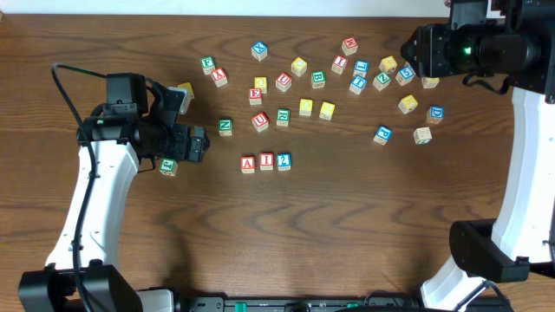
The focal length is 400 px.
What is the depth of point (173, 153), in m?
0.711
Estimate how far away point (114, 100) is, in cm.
59.7
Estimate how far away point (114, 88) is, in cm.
59.7
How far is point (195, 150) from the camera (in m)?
0.721
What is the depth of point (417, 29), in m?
0.521
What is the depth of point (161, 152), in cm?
69.7
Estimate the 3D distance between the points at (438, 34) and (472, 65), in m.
0.061
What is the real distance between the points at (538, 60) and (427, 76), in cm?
16.7
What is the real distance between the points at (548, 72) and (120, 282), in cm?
46.5
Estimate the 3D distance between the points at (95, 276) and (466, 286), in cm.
48.0
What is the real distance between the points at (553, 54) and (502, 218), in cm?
18.7
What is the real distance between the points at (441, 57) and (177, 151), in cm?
45.4
